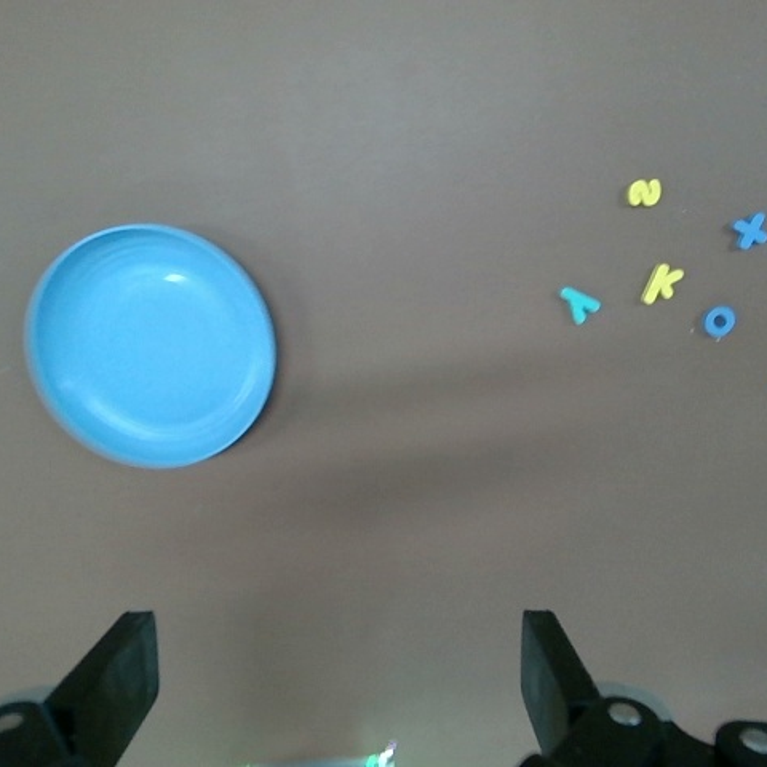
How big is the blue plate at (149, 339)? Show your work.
True size ≈ 19.8 cm
Edge pixels: (26, 346), (274, 346)
Apparent size = 274 - 26 = 248 px
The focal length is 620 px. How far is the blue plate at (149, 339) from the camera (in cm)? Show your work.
Depth = focal length * true size / apparent size = 620 * 19.8 / 248 = 49.5 cm
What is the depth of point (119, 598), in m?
0.57
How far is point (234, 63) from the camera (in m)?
0.47
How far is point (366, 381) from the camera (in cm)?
52.8
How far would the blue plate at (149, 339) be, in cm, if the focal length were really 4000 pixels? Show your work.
Depth = focal length * true size / apparent size = 4000 * 19.8 / 248 = 319.4 cm
